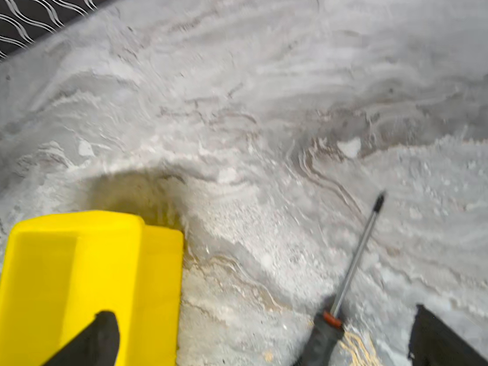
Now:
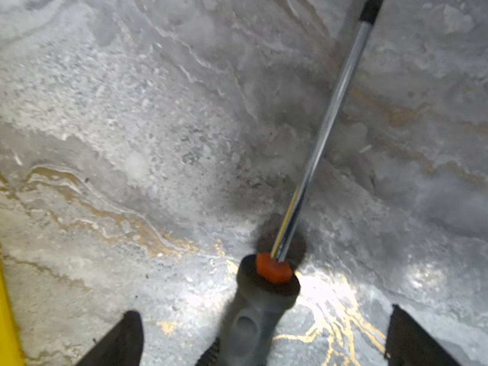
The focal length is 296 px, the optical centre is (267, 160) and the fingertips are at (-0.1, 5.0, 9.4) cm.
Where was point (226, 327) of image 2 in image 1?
[305, 350]
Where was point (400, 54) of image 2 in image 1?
[392, 225]
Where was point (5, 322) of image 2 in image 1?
[173, 342]
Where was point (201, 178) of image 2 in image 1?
[298, 270]
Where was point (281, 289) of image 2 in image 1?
[337, 327]
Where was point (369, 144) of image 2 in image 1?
[379, 263]
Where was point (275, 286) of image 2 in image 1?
[334, 325]
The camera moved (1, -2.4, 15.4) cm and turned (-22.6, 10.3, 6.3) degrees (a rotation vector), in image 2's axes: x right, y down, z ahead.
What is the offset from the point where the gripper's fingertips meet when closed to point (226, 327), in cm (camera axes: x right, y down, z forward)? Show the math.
Match in image 1: (305, 350)
Lens distortion: small, but non-square pixels can throw off triangulation
Depth: about 11.2 cm
Right of the camera: about -1.5 cm
Down from the camera: about 6.0 cm
From the fingertips = (right, down, depth) - fingertips = (-1.5, 6.0, 11.2) - (-0.1, 5.0, 9.4) = (-1.4, 1.0, 1.8) cm
Between the fingers? maybe
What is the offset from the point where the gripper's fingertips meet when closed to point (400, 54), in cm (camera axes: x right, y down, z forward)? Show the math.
Match in image 1: (392, 225)
Lens distortion: small
With the camera's turn undone = (392, 225) rotated by (22.6, -10.3, -6.3) degrees = (332, 96)
Disparity in x = 332 - 400 = -68 px
Pixels from centre = 332 - 267 = 65 px
Depth = (focal length * move right - pixels from centre * move ahead) / disparity = (296 * 1 - 65 * 15.4) / (-68) = (296 - 1001) / (-68) = -705 / (-68) = 10.4 cm
Right of the camera: about 4.7 cm
Down from the camera: about -3.5 cm
From the fingertips = (right, down, depth) - fingertips = (4.7, -3.5, 10.4) - (-0.1, 5.0, 9.4) = (4.8, -8.5, 1.0) cm
Between the fingers? no
